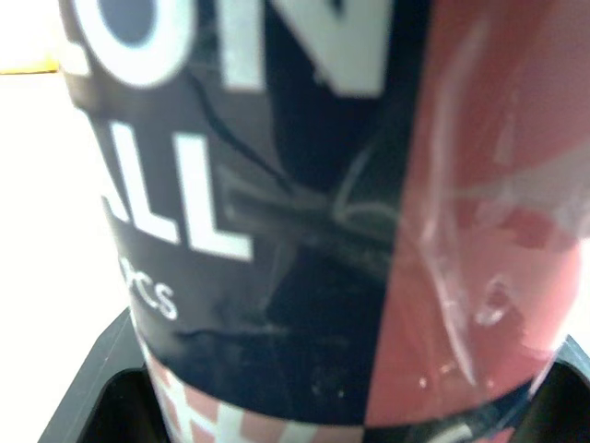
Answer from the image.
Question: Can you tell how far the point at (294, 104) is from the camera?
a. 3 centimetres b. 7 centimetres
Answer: a. 3 centimetres

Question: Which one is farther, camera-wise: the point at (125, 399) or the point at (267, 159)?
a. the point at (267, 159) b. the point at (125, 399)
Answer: b. the point at (125, 399)

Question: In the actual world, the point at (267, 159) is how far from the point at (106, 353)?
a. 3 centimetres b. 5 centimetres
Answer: b. 5 centimetres

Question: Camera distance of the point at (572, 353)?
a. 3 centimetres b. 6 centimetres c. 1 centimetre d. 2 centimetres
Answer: b. 6 centimetres

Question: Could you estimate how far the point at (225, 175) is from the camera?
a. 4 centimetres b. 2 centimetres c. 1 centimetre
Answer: a. 4 centimetres

